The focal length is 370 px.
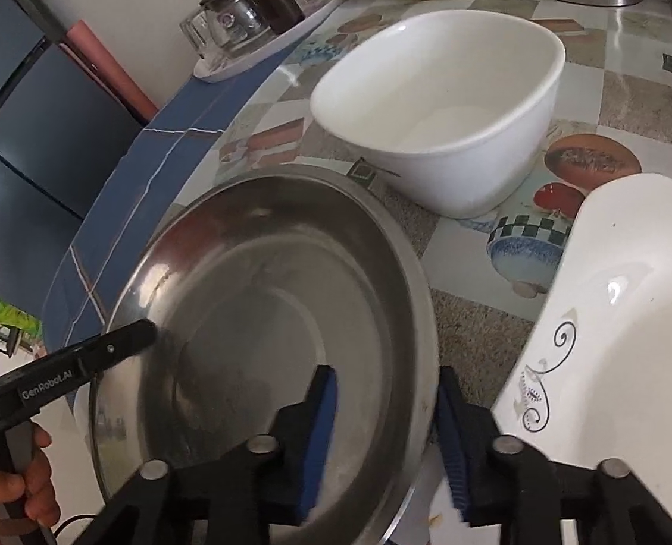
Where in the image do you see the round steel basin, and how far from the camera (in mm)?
[277, 337], 183 mm

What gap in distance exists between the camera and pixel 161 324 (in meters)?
0.23

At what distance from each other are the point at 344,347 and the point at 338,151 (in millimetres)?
136

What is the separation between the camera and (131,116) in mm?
1181

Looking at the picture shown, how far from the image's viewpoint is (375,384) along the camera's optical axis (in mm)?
145

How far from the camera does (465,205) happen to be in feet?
0.50

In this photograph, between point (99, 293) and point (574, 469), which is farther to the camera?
point (99, 293)

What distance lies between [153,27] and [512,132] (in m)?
1.14

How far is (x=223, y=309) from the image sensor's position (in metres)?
0.21

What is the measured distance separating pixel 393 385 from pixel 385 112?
14.8cm

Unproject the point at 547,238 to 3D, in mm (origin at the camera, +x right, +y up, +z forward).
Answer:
(94, 16, 143)

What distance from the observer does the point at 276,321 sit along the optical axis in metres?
0.19

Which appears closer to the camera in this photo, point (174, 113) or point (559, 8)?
point (559, 8)

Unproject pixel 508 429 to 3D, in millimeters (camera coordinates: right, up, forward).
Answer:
(54, -50, 99)

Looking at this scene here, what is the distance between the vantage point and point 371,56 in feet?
0.57

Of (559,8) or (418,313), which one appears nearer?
(418,313)

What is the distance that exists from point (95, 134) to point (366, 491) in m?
1.45

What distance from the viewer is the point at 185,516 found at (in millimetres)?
65
